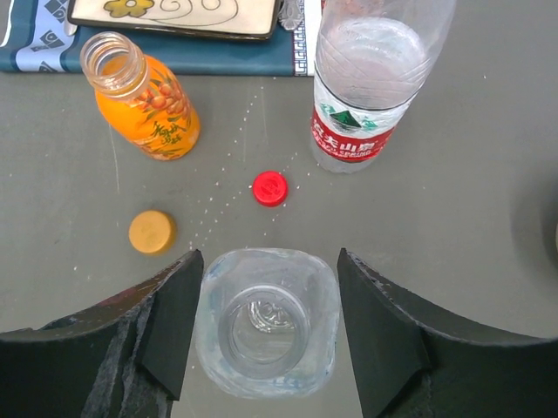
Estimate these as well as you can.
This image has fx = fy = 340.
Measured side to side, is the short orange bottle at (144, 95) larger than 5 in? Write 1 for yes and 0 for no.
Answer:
0
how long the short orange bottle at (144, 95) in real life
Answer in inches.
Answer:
5 in.
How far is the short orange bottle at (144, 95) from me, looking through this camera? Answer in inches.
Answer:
9 in.
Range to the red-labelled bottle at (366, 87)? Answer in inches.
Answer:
7 in.
